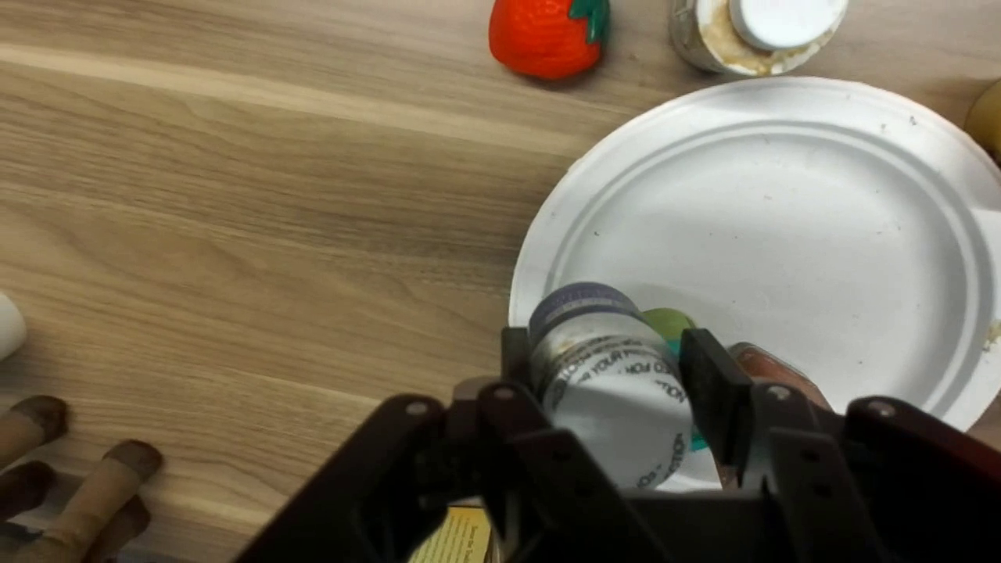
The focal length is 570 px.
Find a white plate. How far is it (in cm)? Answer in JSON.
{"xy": [780, 208], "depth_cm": 25.4}
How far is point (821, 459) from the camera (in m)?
0.10
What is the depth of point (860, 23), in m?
0.23
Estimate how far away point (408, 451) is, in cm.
10.5
